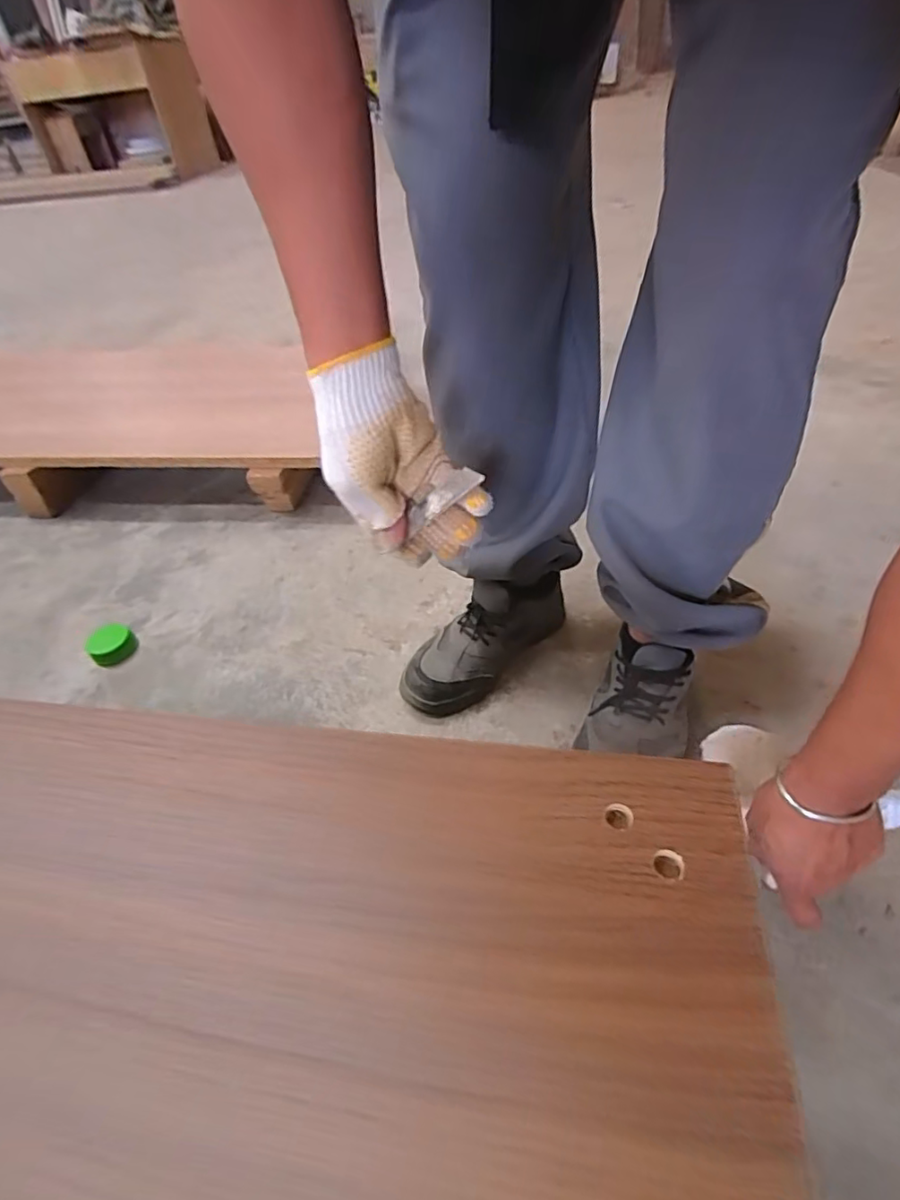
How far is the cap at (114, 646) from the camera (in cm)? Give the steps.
Endpoints: (90, 659), (132, 631)
Physical span ≈ 4.6 cm
Apparent span = √((132 − 90)² + (659 − 631)²) = 50 px
Focal length ≈ 570 px
Distance = focal length × physical span ÷ apparent span = 570 × 4.6 ÷ 50 = 52.4 cm
